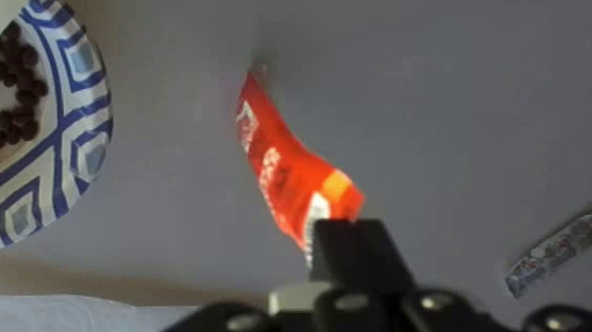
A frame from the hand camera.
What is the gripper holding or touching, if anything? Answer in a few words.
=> A red wrapper or packet
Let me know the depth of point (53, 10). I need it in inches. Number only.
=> 13
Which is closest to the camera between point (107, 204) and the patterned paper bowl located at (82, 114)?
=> patterned paper bowl located at (82, 114)
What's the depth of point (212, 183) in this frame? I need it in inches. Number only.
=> 17
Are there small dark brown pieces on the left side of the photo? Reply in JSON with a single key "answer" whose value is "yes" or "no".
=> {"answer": "yes"}
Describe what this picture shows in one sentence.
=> A dark robot gripper is at a red wrapper or packet above a plain grey surface, with a blue-and-white patterned bowl or plate holding small dark brown pieces at the left and a small patterned strip-like item at the lower right.
